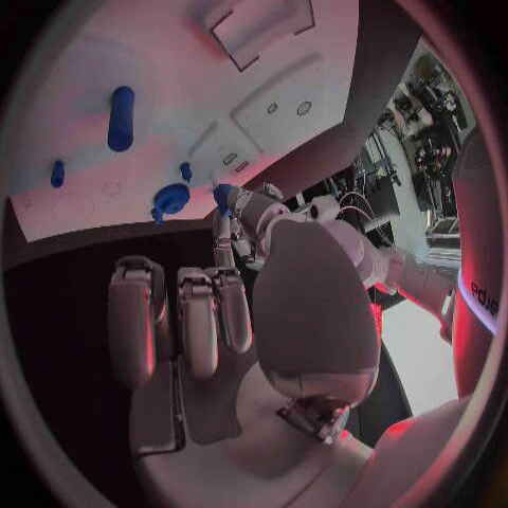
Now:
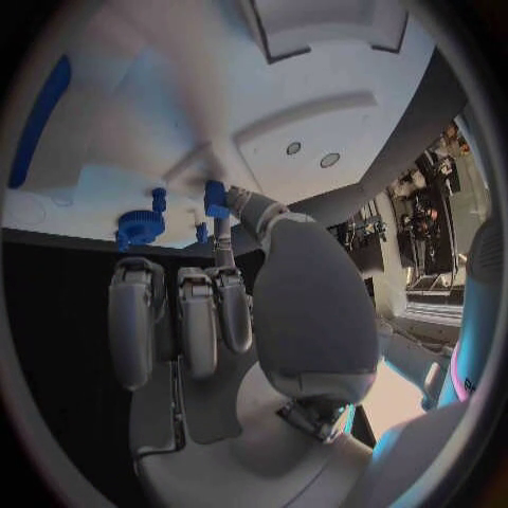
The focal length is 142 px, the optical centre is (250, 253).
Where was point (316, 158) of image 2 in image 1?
[293, 109]
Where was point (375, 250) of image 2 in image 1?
[389, 194]
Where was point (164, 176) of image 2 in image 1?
[188, 153]
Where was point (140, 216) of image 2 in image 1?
[171, 190]
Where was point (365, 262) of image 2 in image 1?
[380, 208]
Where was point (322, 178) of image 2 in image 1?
[305, 125]
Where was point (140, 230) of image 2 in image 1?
[171, 201]
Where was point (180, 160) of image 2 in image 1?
[198, 138]
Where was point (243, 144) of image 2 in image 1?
[238, 116]
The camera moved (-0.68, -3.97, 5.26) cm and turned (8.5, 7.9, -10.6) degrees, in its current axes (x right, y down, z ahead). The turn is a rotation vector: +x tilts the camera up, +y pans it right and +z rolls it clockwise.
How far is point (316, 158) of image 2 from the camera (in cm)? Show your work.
In image 1: (293, 109)
Lens distortion: too large to triangulate
Estimated depth ~ 11.8 cm
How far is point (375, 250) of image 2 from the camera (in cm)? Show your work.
In image 1: (389, 194)
Lens distortion: too large to triangulate
Estimated depth ~ 104.6 cm
